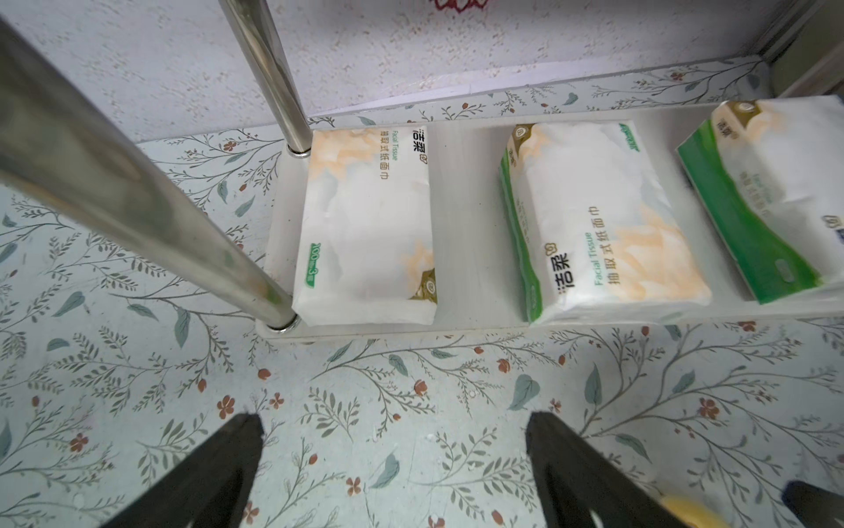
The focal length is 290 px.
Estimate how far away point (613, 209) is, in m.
0.174
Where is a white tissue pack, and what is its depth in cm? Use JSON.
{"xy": [365, 262], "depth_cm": 16.9}
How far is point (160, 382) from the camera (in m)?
0.267
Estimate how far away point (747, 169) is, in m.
0.204
